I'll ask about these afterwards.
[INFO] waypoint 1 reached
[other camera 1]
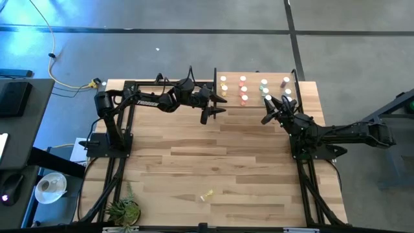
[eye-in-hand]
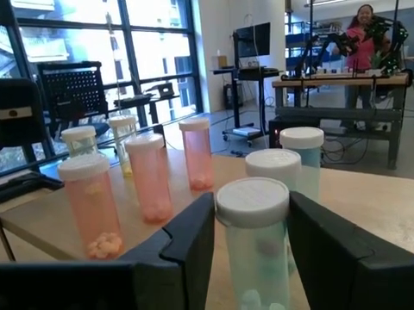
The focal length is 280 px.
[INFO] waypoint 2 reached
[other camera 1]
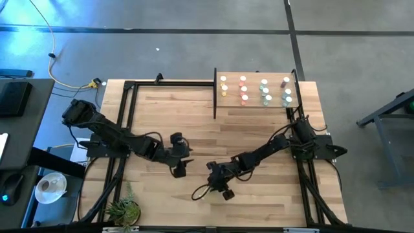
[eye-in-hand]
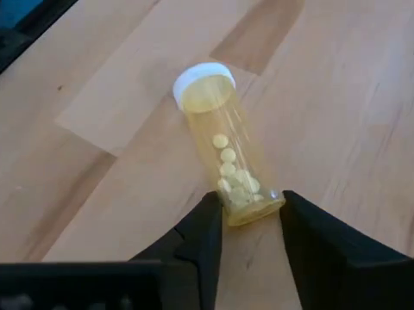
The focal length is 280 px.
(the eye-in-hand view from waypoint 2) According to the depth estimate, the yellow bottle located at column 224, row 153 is 0.4 feet from the camera.
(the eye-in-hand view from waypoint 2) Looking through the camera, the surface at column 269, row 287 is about 0.3 feet away.
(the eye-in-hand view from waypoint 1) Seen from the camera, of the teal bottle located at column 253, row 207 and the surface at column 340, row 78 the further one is the surface at column 340, row 78.
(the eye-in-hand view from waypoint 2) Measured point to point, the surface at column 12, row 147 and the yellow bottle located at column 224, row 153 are 0.3 feet apart.
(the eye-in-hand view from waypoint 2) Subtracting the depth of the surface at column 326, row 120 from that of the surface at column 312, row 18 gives 0.1 feet.
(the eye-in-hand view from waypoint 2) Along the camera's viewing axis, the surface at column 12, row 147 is 0.5 feet out.
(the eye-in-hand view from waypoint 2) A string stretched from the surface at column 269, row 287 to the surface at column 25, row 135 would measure 0.4 feet.
